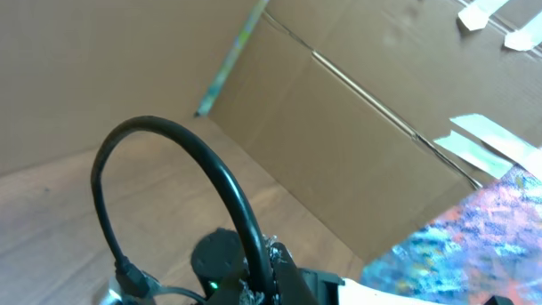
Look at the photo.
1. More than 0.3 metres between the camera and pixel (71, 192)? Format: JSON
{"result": true}
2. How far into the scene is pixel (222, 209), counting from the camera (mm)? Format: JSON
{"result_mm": 836}
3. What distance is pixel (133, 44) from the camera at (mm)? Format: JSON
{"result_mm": 622}
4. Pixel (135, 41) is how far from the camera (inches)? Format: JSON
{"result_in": 24.4}
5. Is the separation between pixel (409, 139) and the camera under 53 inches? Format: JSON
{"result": true}
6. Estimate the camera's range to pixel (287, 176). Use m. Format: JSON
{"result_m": 1.051}
